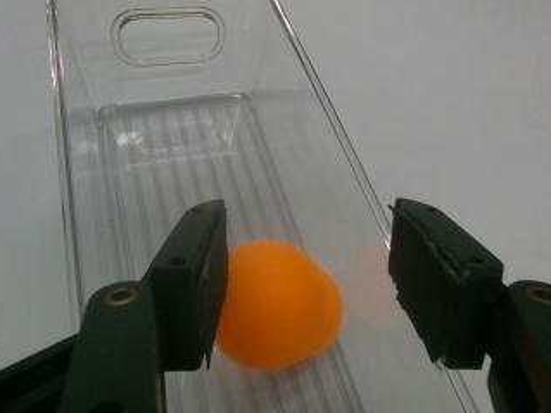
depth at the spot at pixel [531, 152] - 27 cm.
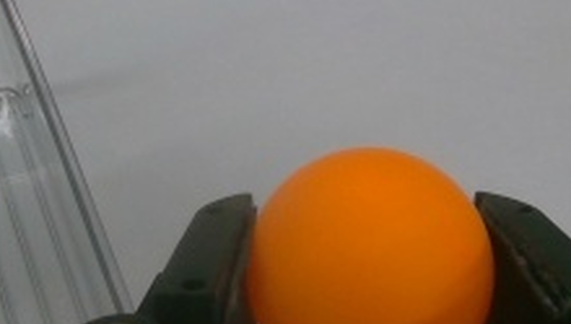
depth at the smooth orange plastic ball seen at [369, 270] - 7 cm.
